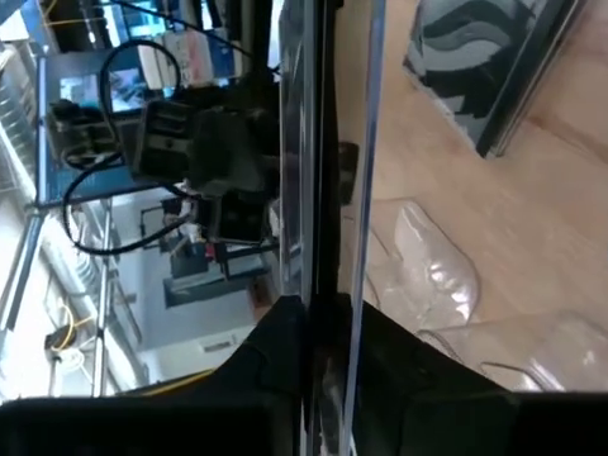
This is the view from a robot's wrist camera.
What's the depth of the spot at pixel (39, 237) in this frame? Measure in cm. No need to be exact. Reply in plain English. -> The camera is separated from the spot at pixel (39, 237) by 377 cm.
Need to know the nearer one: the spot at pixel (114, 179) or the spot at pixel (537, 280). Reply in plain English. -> Between the spot at pixel (114, 179) and the spot at pixel (537, 280), the one closer to the camera is the spot at pixel (537, 280).
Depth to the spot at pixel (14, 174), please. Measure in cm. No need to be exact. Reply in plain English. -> The picture puts the spot at pixel (14, 174) at a depth of 356 cm.
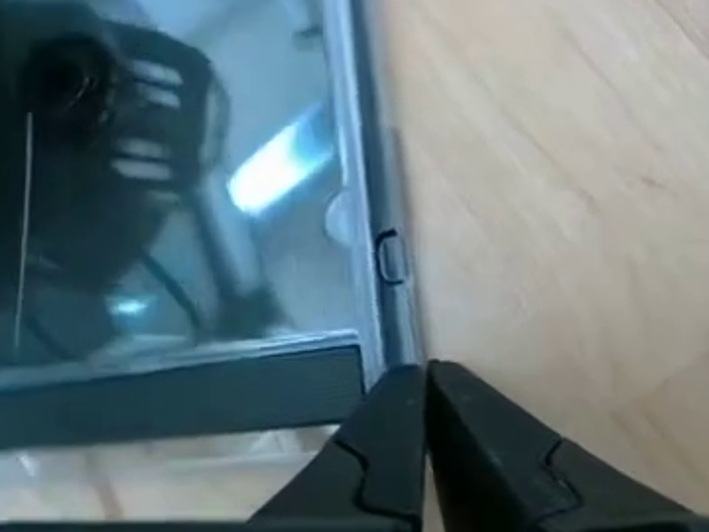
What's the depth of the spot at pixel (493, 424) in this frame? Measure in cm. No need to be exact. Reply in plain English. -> The camera is separated from the spot at pixel (493, 424) by 8 cm.
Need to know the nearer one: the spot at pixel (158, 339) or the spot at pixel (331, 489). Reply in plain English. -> Between the spot at pixel (158, 339) and the spot at pixel (331, 489), the one closer to the camera is the spot at pixel (331, 489).
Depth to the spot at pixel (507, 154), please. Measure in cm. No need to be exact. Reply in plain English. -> The picture puts the spot at pixel (507, 154) at a depth of 11 cm.
